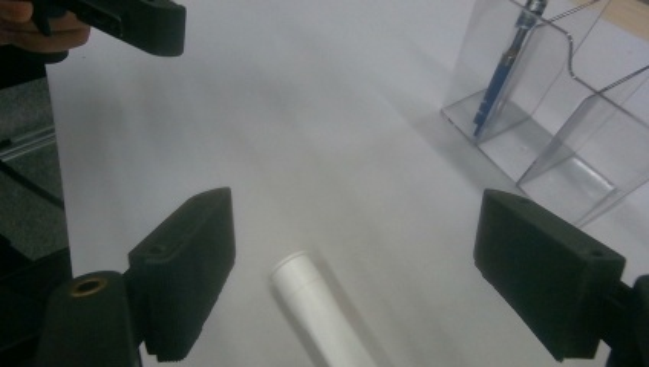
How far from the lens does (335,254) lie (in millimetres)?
207

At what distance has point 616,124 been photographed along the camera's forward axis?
152 mm

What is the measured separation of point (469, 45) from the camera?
20.8 cm

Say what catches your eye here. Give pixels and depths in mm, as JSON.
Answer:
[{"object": "organizer", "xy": [565, 98], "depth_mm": 167}, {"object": "cylinder", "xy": [319, 305], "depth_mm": 169}]

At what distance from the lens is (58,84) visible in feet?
0.992

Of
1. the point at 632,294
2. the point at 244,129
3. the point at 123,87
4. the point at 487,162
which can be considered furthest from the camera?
the point at 123,87

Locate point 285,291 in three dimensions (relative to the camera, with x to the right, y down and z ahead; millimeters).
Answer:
(-20, 57, 176)

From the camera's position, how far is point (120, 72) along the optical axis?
0.308m

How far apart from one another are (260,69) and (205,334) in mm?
223

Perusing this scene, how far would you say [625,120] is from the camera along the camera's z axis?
14.8cm

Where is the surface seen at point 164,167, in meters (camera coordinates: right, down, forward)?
(-0.119, -0.013, 0.247)

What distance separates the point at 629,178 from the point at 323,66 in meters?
0.230

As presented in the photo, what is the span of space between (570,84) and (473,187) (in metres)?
0.086

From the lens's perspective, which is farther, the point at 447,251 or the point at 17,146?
the point at 17,146

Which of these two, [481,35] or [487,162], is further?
[487,162]

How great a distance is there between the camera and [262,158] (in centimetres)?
24.8

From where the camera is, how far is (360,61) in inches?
11.92
